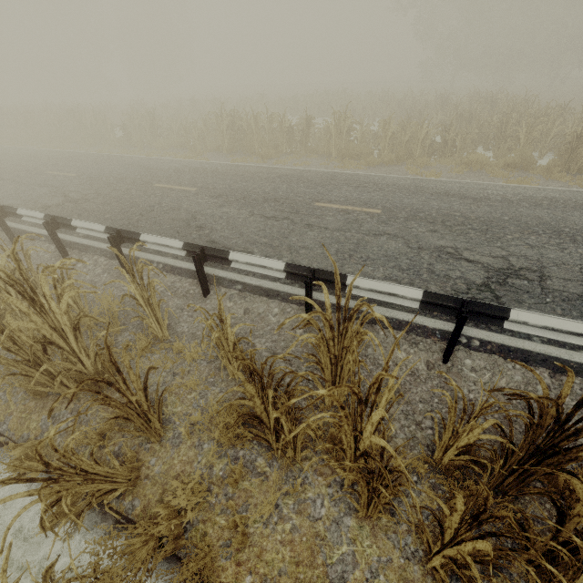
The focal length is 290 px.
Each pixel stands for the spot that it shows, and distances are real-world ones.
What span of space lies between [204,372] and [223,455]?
3.92ft

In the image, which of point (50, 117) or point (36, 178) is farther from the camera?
point (50, 117)

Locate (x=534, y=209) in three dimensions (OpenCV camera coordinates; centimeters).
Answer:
(594, -199, 713)

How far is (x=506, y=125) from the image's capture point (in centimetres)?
1190

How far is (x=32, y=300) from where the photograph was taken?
306 cm

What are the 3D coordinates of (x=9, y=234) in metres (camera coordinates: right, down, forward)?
(-7.07, -1.43, 7.31)

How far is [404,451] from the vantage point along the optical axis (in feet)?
10.00

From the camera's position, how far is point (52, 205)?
8969 mm

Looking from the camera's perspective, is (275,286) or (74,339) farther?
(275,286)

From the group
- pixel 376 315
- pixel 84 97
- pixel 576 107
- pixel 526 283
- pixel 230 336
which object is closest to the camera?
pixel 376 315

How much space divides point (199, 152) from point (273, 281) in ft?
39.3

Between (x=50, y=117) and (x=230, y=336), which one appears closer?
(x=230, y=336)

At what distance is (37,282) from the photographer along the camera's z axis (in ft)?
16.3

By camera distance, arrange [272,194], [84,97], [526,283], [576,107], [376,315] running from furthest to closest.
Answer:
[84,97]
[576,107]
[272,194]
[526,283]
[376,315]

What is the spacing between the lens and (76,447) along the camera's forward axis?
3.38m

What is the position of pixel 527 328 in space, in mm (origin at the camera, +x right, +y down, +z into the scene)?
(2860, 446, 3527)

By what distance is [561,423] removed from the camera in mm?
2119

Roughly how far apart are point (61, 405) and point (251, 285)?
3.18m

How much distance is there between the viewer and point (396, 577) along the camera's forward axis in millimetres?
2369

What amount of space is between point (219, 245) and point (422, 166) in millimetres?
8822

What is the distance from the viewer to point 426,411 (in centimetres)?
346
